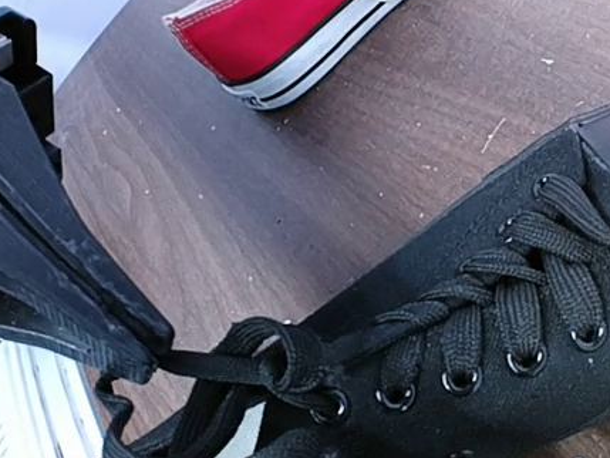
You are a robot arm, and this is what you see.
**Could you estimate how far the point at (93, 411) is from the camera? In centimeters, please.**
25.2cm

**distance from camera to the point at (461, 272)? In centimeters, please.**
12.3cm

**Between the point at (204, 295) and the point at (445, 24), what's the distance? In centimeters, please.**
18.4cm

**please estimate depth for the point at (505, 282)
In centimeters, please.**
11.3cm

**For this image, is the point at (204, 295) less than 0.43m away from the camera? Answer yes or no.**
yes

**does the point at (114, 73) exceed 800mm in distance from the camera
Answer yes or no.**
no

